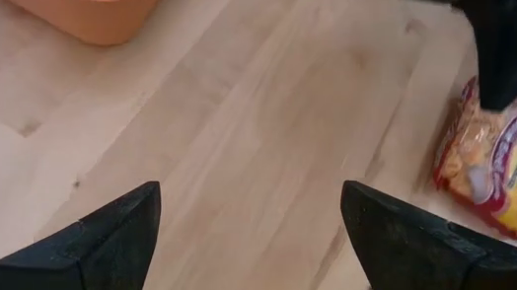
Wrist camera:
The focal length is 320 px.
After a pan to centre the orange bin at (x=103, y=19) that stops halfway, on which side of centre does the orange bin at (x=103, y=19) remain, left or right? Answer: Left.
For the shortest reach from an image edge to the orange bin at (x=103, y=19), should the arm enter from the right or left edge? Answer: Left.
